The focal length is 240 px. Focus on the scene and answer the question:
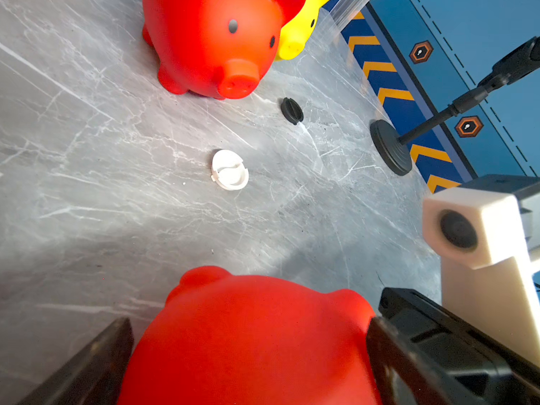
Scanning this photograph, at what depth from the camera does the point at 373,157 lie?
0.440 m

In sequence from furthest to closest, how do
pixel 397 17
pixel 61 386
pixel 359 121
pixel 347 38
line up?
pixel 347 38
pixel 397 17
pixel 359 121
pixel 61 386

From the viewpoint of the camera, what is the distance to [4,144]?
0.116 metres

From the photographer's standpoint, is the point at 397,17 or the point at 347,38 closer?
the point at 397,17

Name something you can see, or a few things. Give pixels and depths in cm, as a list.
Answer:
- loose black plug (292, 111): 31.0 cm
- loose white plug (229, 170): 20.3 cm

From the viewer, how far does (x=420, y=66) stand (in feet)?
1.980

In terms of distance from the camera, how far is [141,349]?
8.0 cm

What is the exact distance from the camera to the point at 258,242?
0.672 ft

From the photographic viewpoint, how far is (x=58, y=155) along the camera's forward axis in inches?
5.15

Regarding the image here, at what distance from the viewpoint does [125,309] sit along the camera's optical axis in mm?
128

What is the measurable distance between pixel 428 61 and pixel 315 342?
0.718 m

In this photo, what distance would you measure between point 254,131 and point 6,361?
22.9cm

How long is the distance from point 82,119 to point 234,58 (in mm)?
108

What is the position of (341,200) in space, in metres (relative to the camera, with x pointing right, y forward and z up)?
(0.091, 0.317, 0.003)

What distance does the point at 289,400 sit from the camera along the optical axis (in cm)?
6.9

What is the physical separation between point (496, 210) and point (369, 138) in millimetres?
379

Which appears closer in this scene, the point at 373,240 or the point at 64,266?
the point at 64,266

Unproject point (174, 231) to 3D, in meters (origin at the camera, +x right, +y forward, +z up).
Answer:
(-0.066, 0.160, -0.019)
